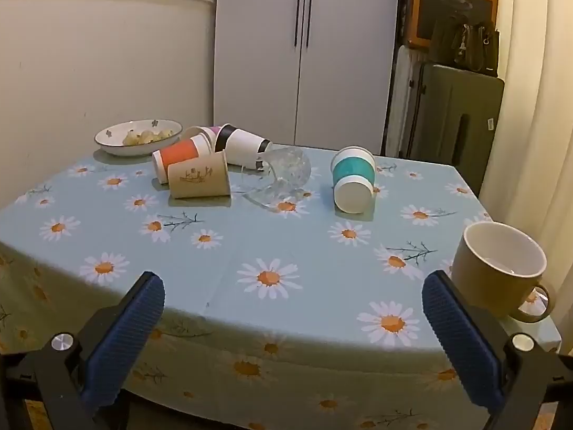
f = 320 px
Width-wise, the brown paper cup near (203,176) comes in at 57 mm.
Looking through the camera, the orange cup near (194,147) is about 511 mm away.
The orange cup near (194,147) and the brown mug near (488,275) sit about 454 mm from each other.
Seen from the camera, the brown paper cup near (203,176) lies at a depth of 450 mm.
